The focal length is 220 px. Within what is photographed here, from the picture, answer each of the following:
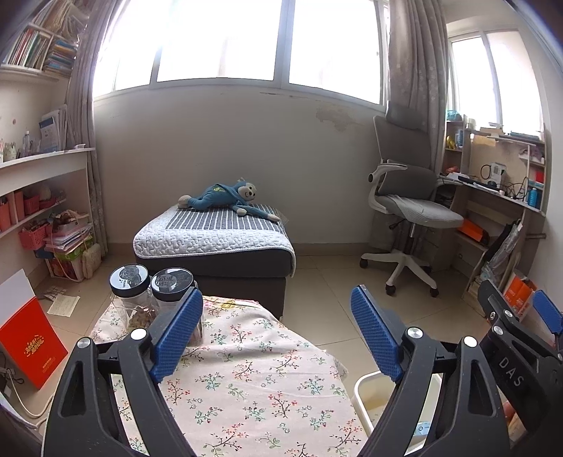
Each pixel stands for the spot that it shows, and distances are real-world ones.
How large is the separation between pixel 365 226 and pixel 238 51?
1446mm

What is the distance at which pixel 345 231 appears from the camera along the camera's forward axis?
1.45 metres

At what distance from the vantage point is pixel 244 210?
2.963ft

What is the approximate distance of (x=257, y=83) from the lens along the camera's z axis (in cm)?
102.6

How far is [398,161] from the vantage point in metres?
1.14

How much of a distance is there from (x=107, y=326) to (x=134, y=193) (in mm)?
962

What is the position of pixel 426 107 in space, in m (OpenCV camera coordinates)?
(1.071, -0.903, 1.086)

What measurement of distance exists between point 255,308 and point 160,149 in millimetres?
1042

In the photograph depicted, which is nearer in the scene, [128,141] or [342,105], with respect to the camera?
[128,141]

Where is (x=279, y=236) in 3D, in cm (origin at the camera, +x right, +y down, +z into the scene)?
(0.9, 1.3, 73.6)

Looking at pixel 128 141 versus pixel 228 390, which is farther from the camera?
pixel 128 141

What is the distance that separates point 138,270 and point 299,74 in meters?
1.32

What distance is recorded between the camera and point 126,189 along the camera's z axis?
1081 mm

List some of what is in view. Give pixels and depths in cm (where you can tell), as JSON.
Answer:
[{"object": "blue plush monkey", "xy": [225, 196], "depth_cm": 94.6}, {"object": "red box", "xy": [27, 345]}, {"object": "floral tablecloth", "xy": [243, 383], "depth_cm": 34.0}]

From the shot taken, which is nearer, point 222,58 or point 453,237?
point 222,58

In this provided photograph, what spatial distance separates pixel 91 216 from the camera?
3.190ft

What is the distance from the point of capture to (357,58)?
41.62 inches

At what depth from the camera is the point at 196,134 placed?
106.7 centimetres
